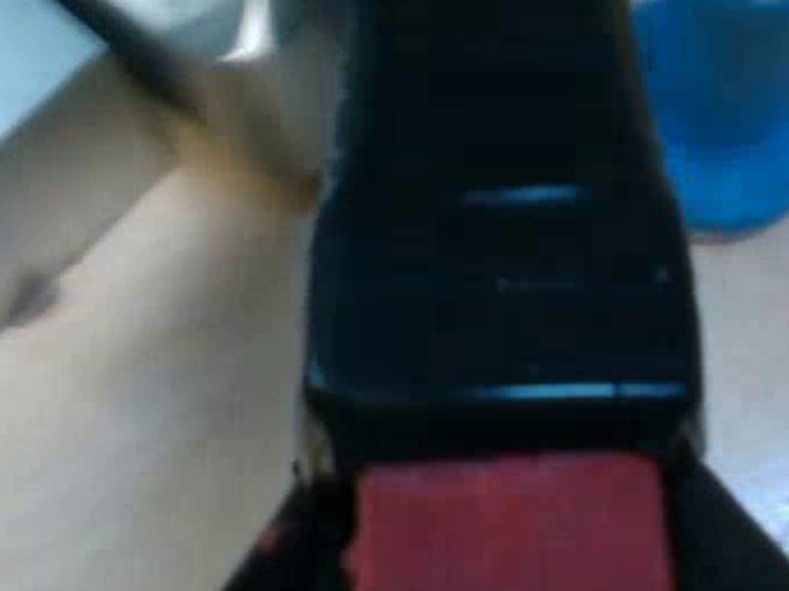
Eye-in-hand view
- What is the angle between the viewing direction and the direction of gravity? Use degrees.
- 19 deg.
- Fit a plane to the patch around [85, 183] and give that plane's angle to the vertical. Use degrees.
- 1 deg.
